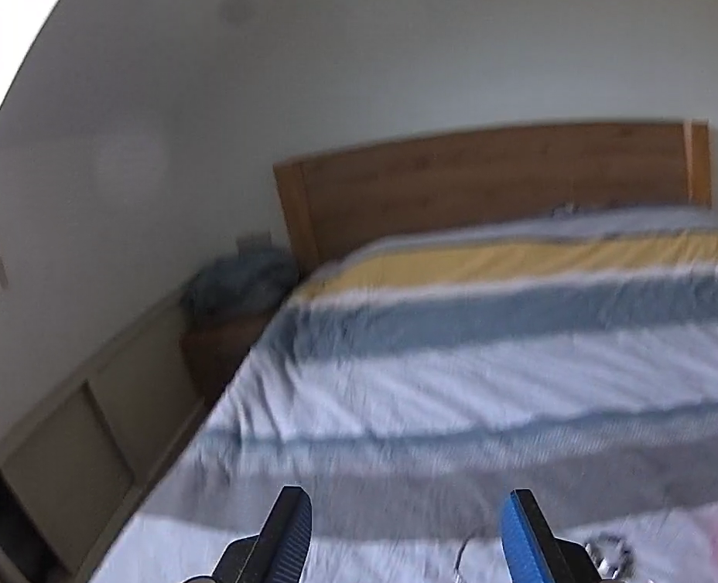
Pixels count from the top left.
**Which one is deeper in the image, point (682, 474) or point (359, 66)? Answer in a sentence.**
Ranking point (359, 66) and point (682, 474) by depth, the farther comes out as point (359, 66).

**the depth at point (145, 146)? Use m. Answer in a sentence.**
The photo places point (145, 146) at a depth of 1.77 metres.

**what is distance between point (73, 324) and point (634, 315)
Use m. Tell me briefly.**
Straight-line distance, point (73, 324) to point (634, 315): 1.62 metres.

